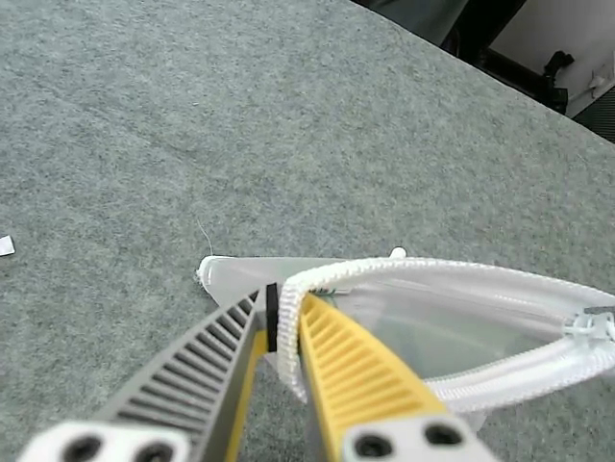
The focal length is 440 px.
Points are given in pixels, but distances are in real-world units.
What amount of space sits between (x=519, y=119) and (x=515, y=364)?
398 mm

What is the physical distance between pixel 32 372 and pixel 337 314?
8.53 inches

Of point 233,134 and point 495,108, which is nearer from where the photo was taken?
point 233,134

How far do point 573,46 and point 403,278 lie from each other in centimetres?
149.7

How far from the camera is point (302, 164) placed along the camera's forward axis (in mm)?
368

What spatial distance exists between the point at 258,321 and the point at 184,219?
0.21 metres

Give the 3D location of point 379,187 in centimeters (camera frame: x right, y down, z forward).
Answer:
(7.1, -3.3, 38.0)

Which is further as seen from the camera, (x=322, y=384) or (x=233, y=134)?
(x=233, y=134)

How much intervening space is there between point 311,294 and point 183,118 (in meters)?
0.26

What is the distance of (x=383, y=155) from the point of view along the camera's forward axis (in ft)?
1.30

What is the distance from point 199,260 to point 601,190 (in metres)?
0.42

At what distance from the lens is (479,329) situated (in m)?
0.17

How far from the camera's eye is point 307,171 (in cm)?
36.6

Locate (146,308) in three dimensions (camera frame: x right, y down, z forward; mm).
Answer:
(-98, 54, 285)

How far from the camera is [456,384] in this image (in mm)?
144

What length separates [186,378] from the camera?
9.5cm

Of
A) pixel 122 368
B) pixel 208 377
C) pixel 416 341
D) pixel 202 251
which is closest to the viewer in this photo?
pixel 208 377

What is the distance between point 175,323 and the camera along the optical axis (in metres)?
0.28

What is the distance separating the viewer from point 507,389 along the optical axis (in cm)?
14.3

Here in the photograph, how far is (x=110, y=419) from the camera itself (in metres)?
0.08

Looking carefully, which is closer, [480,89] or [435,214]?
[435,214]

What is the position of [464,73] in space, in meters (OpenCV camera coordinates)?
(0.182, -0.165, 0.480)

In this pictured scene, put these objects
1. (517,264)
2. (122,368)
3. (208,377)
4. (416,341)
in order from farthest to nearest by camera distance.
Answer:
1. (517,264)
2. (122,368)
3. (416,341)
4. (208,377)
